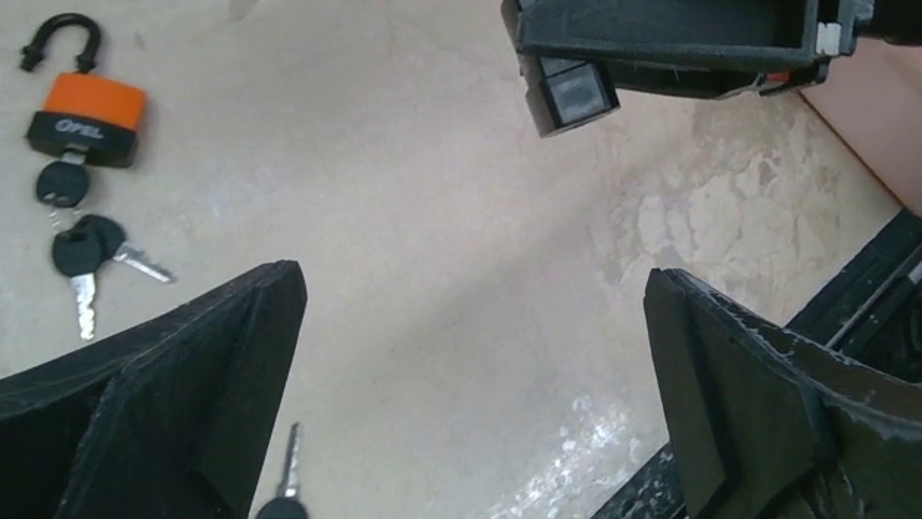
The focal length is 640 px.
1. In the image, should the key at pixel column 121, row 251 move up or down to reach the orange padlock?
up
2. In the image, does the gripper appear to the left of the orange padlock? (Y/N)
N
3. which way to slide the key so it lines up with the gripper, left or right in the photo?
right
